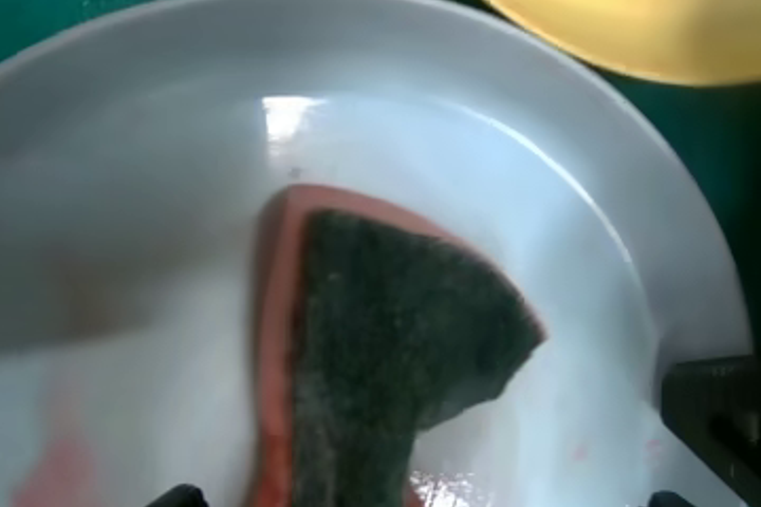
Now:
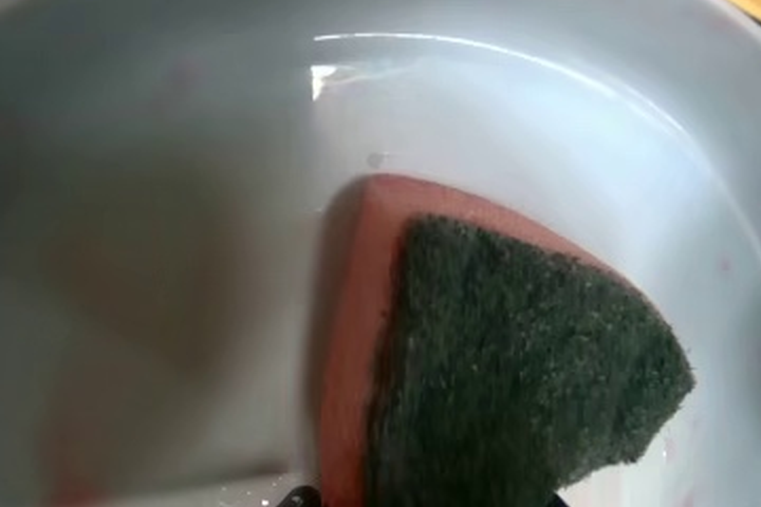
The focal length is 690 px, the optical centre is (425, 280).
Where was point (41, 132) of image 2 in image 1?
[42, 160]
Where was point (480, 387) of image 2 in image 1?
[375, 339]
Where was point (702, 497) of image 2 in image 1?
[591, 448]
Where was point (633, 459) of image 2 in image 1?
[496, 394]
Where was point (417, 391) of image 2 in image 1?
[328, 344]
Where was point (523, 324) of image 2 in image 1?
[396, 287]
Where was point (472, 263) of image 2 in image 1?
[358, 242]
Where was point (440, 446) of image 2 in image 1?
[346, 385]
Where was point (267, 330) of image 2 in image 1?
[220, 311]
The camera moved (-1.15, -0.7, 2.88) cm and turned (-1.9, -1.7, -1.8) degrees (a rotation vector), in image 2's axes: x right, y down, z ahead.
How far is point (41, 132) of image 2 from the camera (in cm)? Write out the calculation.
In image 1: (42, 160)
Lens distortion: small
Without the rotation = (42, 160) rotated by (1.9, 1.7, 1.8) degrees = (70, 127)
Disparity in x = 70 − 41 = 29 px
Pixels from centre = 70 − 425 = -355 px
Depth = (focal length × move right − pixels from centre × move ahead) ÷ disparity = (690 × (-1.15) − (-355) × 2.88) ÷ 29 = (-793.5 − (-1022.4)) ÷ 29 = 228.9 ÷ 29 = 7.9 cm
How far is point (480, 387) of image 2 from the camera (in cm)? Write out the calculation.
In image 1: (375, 339)
Lens distortion: small
Without the rotation = (375, 339) rotated by (1.9, 1.7, 1.8) degrees = (394, 315)
Disparity in x = 394 − 480 = -86 px
Pixels from centre = 394 − 425 = -31 px
Depth = (focal length × move right − pixels from centre × move ahead) ÷ disparity = (690 × (-1.15) − (-31) × 2.88) ÷ (-86) = (-793.5 − (-89.28)) ÷ (-86) = -704.22 ÷ (-86) = 8.2 cm
